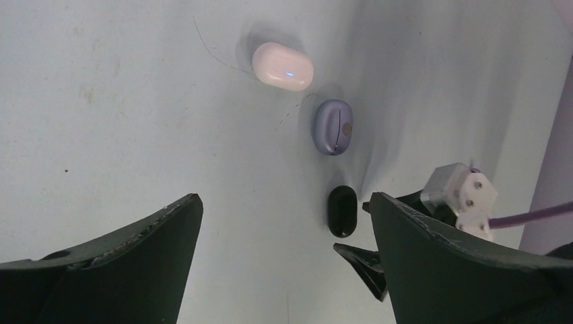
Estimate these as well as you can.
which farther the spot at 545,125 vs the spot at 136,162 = the spot at 545,125
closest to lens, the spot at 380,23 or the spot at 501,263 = the spot at 501,263
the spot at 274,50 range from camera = 27.2 centimeters
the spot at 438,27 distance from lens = 43.3 centimeters
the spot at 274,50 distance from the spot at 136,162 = 15.9 centimeters
